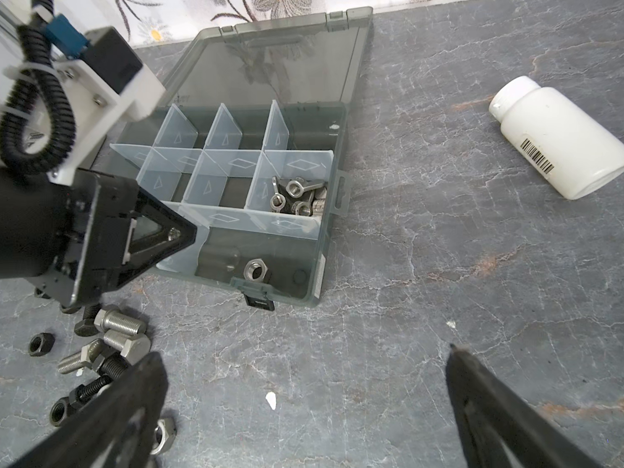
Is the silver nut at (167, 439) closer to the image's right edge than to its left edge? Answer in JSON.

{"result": "no"}

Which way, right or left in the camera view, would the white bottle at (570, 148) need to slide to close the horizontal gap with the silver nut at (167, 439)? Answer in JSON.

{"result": "left"}

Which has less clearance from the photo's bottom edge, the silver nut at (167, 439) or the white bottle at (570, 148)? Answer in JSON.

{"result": "the silver nut"}

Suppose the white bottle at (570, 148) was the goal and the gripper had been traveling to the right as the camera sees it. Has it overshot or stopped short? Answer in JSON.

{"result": "stopped short"}

